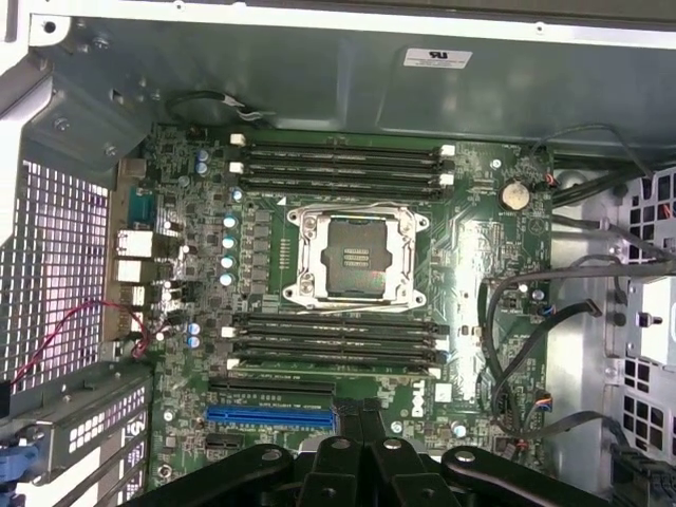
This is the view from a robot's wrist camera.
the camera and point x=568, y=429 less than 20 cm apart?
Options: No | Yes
No
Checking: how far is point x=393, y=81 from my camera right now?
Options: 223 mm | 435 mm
223 mm
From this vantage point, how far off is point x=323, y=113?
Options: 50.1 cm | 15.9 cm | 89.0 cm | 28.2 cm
28.2 cm
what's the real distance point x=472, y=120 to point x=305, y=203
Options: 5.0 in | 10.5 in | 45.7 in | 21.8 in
5.0 in
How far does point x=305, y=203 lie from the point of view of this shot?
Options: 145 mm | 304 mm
304 mm
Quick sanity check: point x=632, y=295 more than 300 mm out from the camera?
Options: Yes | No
No
